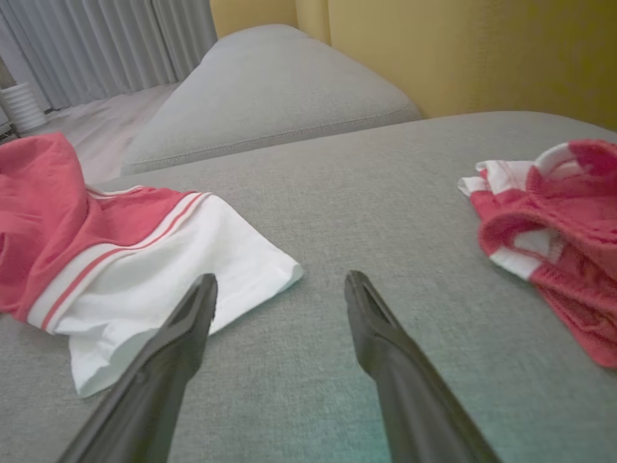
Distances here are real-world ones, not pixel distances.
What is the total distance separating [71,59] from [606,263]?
416.3 cm

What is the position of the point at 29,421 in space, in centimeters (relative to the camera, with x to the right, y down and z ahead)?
(-12.9, 8.8, 12.4)

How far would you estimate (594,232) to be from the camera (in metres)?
0.13

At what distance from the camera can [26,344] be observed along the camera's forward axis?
15.8cm

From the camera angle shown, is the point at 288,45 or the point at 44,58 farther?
the point at 44,58

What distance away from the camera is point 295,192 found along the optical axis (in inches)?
10.17

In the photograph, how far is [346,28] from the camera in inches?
43.35

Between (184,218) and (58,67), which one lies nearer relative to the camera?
(184,218)

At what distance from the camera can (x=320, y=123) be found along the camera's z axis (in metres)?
0.54

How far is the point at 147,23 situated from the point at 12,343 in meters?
3.72

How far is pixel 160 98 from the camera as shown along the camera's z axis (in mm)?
2760

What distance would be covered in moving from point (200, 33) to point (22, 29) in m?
1.69

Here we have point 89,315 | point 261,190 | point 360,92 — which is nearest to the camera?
point 89,315

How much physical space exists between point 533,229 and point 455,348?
3.19 inches

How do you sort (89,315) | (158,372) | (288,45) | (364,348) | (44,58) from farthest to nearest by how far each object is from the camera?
1. (44,58)
2. (288,45)
3. (89,315)
4. (364,348)
5. (158,372)

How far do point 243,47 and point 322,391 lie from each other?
1.49 metres

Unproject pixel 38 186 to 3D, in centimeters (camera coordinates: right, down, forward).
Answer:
(-21.0, -3.6, 22.7)

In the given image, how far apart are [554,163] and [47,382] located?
0.29m

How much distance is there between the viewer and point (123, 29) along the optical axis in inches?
116.67

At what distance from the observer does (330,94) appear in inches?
23.05

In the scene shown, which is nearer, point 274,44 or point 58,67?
point 274,44

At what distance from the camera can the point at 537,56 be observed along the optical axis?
0.47 meters

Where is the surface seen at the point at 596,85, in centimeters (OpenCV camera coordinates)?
(41.7, -21.1, 49.9)
